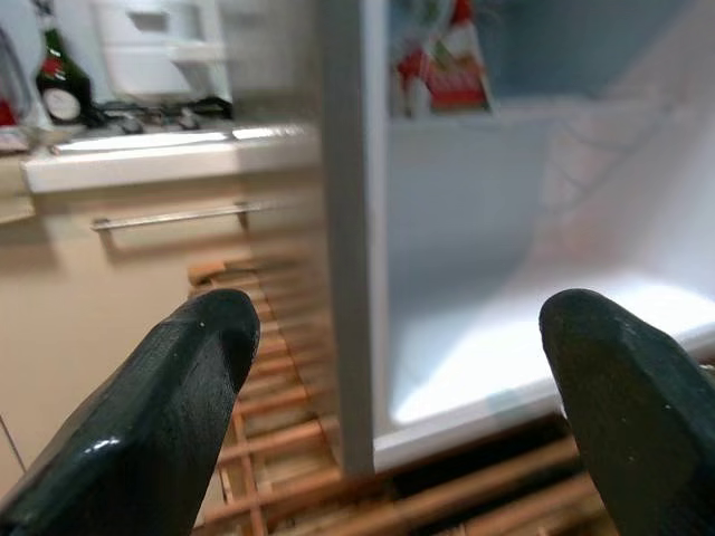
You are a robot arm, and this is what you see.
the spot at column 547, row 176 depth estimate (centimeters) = 52.5
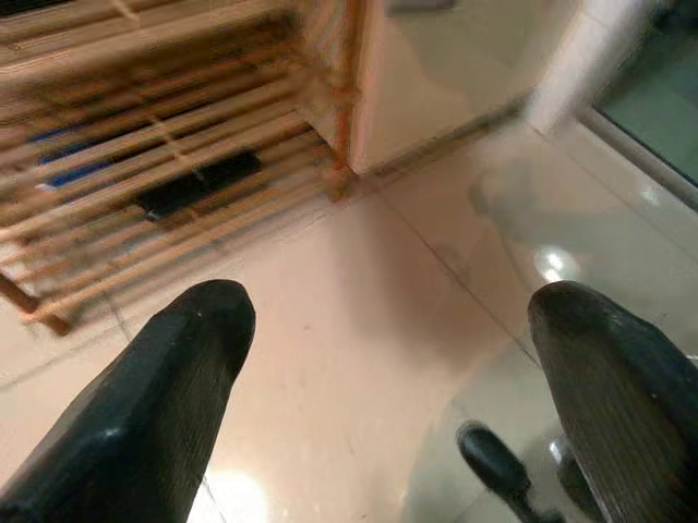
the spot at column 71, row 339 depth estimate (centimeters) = 72.7
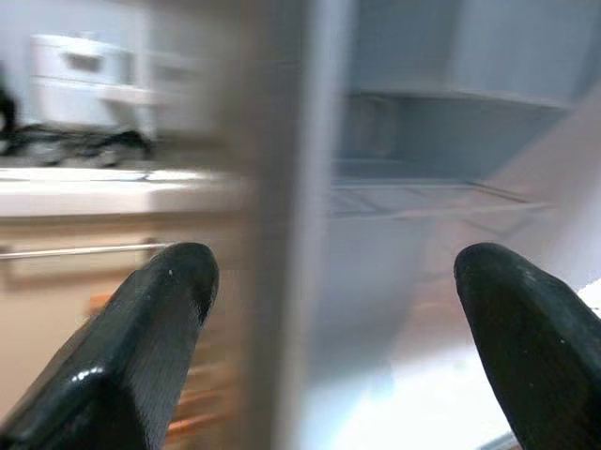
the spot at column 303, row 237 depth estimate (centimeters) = 16.1
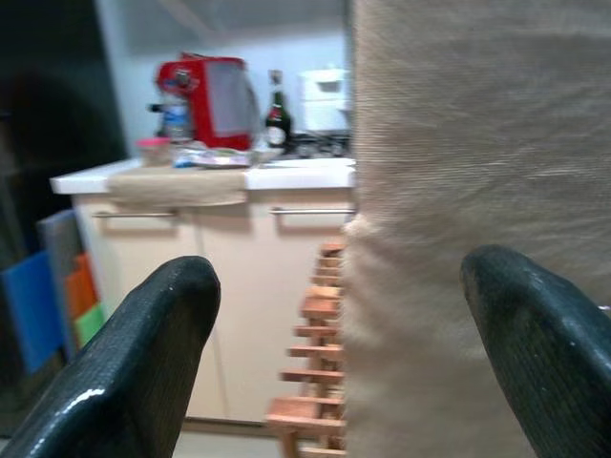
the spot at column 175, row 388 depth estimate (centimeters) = 7.5
